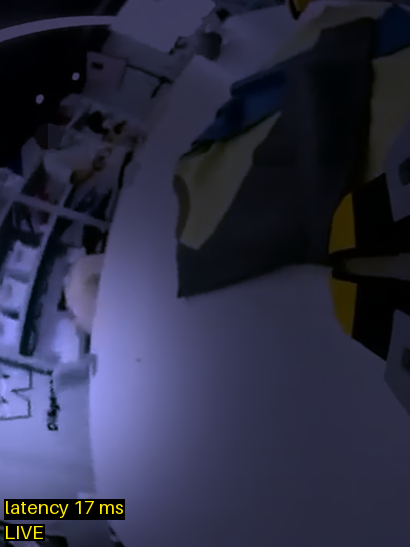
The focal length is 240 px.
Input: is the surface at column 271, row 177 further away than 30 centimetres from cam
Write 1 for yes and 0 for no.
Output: 0
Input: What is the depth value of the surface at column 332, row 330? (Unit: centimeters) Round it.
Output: ~14 centimetres.
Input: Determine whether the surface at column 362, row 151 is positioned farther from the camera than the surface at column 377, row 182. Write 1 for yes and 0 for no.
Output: 1
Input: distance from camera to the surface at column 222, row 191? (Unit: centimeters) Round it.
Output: ~25 centimetres.
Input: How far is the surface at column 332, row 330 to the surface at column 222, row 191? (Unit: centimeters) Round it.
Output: ~18 centimetres.
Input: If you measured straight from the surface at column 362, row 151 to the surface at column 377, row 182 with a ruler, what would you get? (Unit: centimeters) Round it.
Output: ~9 centimetres.
